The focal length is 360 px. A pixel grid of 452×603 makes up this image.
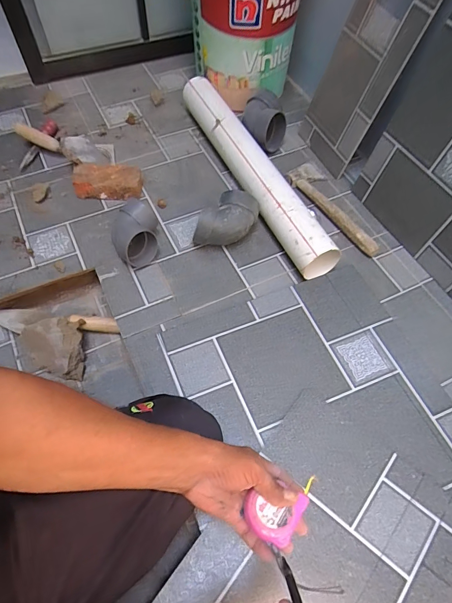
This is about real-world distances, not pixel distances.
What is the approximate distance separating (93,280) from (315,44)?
106.4 centimetres

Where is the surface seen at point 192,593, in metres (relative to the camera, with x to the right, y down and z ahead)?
(-0.046, 0.413, 0.480)

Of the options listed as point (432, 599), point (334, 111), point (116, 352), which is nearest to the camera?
point (432, 599)

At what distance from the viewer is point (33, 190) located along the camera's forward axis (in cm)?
90.6

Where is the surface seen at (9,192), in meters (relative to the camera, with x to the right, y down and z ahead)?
(-0.531, -0.266, 0.903)

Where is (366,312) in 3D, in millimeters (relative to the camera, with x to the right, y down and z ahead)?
(289, 25, 747)

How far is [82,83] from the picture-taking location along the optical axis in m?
1.170

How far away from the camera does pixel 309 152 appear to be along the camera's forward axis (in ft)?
3.444

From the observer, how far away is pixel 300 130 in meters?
1.071

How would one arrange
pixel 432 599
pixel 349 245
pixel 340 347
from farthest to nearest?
pixel 349 245 > pixel 340 347 > pixel 432 599

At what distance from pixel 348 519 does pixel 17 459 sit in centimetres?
48.0

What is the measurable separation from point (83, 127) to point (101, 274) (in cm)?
54.3

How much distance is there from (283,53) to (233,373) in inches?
36.54

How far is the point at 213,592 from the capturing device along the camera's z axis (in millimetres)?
483

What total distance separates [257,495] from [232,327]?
353 mm

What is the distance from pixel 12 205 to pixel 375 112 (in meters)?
0.877

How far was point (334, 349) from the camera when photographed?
0.699 meters

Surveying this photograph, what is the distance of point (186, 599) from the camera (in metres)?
0.477

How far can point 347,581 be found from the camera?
1.612ft

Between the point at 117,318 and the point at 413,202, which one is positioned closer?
the point at 117,318

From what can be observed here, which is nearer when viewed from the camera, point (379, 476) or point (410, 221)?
point (379, 476)

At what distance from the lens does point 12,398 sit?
29.6cm

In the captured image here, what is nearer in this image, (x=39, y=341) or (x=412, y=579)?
(x=412, y=579)
